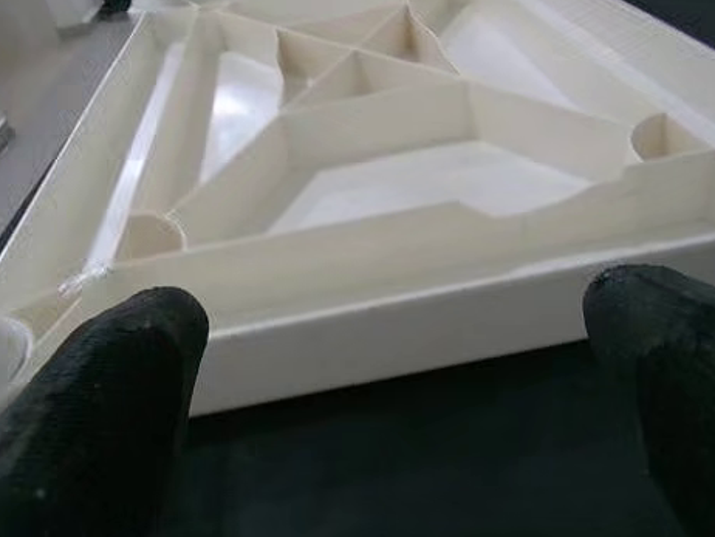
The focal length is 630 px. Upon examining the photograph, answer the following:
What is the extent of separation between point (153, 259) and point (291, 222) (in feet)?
0.223

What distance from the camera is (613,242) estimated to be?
0.205 metres

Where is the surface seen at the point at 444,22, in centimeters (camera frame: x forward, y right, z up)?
(41.0, 5.8, 16.3)

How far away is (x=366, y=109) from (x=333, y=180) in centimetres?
3.4

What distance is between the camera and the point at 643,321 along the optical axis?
0.277 ft

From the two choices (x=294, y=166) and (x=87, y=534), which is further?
(x=294, y=166)

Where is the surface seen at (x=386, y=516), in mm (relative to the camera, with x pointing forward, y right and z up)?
(172, 8, -66)

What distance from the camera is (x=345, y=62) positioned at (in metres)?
0.306

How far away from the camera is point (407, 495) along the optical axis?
0.175m

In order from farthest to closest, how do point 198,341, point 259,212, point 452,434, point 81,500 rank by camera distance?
point 259,212 → point 452,434 → point 198,341 → point 81,500

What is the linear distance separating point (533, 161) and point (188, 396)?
0.204 metres

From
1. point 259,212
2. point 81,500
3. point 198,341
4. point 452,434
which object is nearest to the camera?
point 81,500

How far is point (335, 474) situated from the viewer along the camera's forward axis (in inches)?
7.21

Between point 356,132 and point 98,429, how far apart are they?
22.4 centimetres

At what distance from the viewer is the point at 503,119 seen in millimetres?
265

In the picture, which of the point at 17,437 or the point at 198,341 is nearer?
the point at 17,437

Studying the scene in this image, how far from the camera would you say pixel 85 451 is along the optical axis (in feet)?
0.225

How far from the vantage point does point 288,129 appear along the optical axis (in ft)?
0.895

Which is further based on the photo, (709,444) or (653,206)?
(653,206)

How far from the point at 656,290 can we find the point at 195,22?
1.275 feet

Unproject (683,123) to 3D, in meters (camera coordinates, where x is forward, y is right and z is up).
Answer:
(0.227, 0.119, 0.053)

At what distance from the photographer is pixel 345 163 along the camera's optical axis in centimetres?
28.5
